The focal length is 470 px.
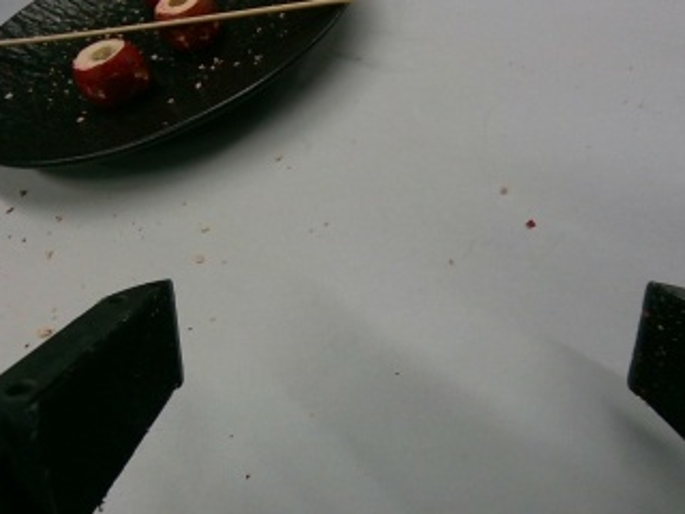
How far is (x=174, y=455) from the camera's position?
0.400 feet

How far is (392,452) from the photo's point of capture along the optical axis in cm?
10.9

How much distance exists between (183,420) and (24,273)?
0.10m

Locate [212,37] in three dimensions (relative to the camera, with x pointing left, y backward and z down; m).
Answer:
(0.063, -0.228, -0.107)

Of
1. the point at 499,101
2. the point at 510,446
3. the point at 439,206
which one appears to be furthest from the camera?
the point at 499,101

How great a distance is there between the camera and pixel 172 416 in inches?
5.06

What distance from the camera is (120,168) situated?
0.20m

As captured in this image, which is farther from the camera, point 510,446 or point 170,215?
point 170,215

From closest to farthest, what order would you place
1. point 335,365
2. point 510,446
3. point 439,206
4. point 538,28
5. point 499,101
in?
point 510,446 < point 335,365 < point 439,206 < point 499,101 < point 538,28

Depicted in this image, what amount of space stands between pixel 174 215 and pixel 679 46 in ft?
0.65

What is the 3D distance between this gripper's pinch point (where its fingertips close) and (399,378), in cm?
2.6

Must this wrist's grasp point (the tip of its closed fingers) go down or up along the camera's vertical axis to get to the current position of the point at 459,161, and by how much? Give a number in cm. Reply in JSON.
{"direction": "up", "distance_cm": 3.9}

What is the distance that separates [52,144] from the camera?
0.19m

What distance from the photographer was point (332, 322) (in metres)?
0.13

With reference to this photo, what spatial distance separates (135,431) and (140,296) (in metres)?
0.02

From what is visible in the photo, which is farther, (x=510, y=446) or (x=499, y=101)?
(x=499, y=101)

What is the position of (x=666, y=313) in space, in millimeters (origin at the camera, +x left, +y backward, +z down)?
(-55, -76, 10)

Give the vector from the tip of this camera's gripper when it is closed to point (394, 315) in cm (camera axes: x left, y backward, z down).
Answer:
(-0.1, -1.8, 1.0)

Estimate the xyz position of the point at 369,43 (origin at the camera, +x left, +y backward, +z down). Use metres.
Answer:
(-0.013, -0.214, -0.099)

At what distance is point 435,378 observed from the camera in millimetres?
117

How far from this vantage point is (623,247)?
12.5cm

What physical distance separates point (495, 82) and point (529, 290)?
9.4 cm

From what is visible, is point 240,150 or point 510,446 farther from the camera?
point 240,150

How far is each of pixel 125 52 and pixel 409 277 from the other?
6.38 inches

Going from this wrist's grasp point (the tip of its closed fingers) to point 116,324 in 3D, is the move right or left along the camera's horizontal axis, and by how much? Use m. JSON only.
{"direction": "left", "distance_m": 0.047}

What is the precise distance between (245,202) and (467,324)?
3.64 inches

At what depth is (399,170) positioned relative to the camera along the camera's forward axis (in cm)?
16.2
